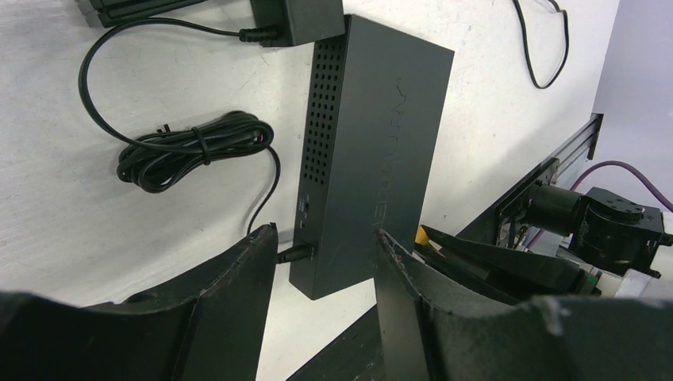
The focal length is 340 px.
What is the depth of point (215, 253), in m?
0.181
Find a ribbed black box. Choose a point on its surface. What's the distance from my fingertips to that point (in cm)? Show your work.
Where the fingertips would meet: at (322, 234), depth ≈ 14.9 cm
Ribbed black box: at (379, 75), depth ≈ 18.8 cm
Ahead = object depth - fingertip depth = 18.8 - 14.9 = 3.9 cm
Right of the fingertips ≈ 3.0 cm
Down from the fingertips ≈ -8.3 cm
Straight-line distance = sqrt(ahead^2 + right^2 + down^2) = sqrt(3.9^2 + 3.0^2 + (-8.3)^2) = 9.6 cm
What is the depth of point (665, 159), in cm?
59.5
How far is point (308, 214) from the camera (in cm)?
20.2
